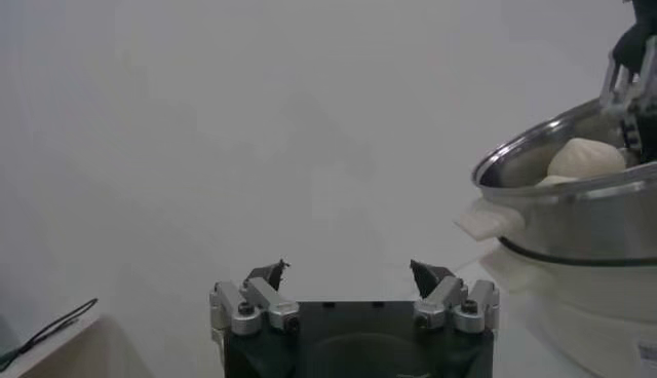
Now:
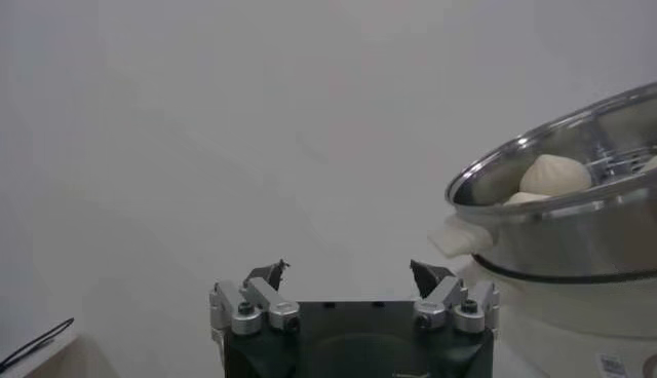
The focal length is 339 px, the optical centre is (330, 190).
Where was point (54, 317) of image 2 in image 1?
[79, 298]
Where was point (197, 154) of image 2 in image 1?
[216, 139]
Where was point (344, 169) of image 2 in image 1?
[363, 155]
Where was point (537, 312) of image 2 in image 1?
[568, 297]
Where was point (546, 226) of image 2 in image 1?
[580, 208]
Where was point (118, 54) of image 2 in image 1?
[139, 39]
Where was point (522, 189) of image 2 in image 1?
[551, 172]
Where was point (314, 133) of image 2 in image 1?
[333, 118]
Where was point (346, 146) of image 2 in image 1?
[365, 132]
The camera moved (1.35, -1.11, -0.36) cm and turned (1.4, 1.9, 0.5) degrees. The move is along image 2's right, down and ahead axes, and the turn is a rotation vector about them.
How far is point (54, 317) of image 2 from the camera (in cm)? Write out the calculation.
In image 1: (79, 298)
Lens distortion: small
Without the rotation = (79, 298) rotated by (-1.4, -1.9, -0.5) degrees = (60, 312)
Parallax in x = 60 − 54 = 6 px, too small to triangulate
Depth by eye ≈ 64.3 cm
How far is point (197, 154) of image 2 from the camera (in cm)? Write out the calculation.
In image 1: (216, 139)
Lens distortion: small
Without the rotation = (216, 139) rotated by (-1.4, -1.9, -0.5) degrees = (203, 148)
Parallax in x = 203 − 197 = 6 px, too small to triangulate
Depth by eye ≈ 62.0 cm
